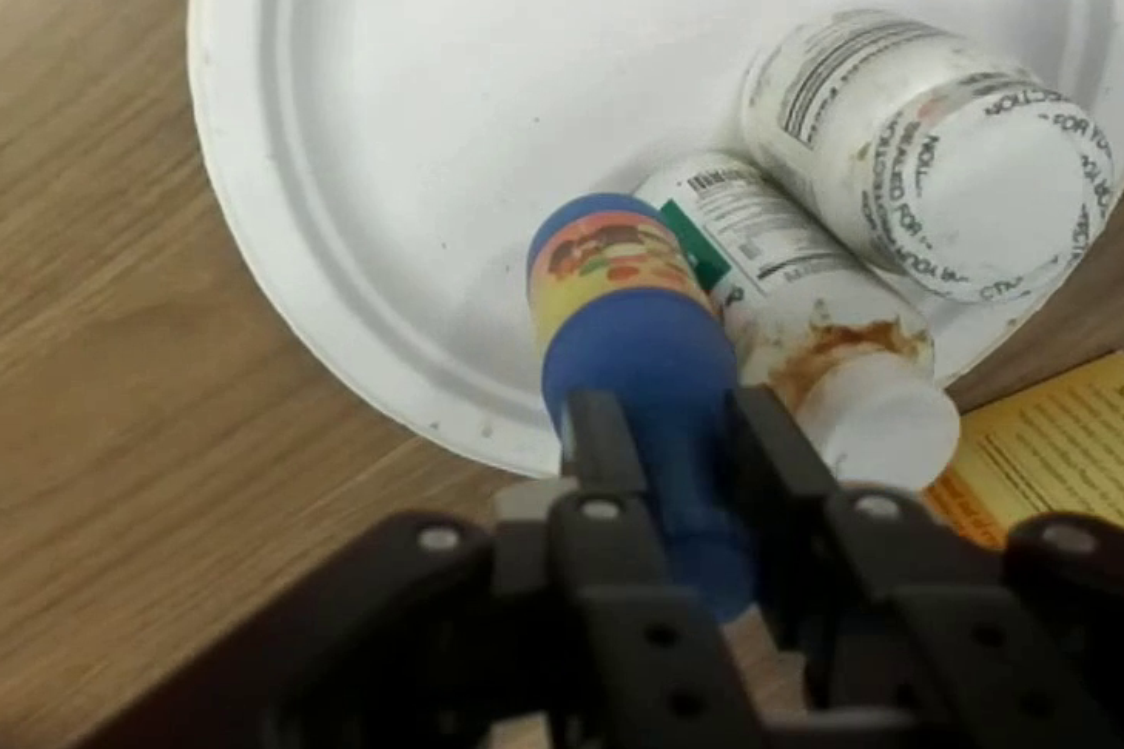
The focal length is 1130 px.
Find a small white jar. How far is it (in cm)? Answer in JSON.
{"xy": [949, 165], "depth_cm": 19.0}
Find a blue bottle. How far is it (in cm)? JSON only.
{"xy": [632, 342], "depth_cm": 17.1}
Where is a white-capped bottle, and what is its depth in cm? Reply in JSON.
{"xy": [831, 338], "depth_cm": 20.7}
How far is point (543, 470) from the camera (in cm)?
29.0
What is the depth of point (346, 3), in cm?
25.6
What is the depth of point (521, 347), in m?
0.29
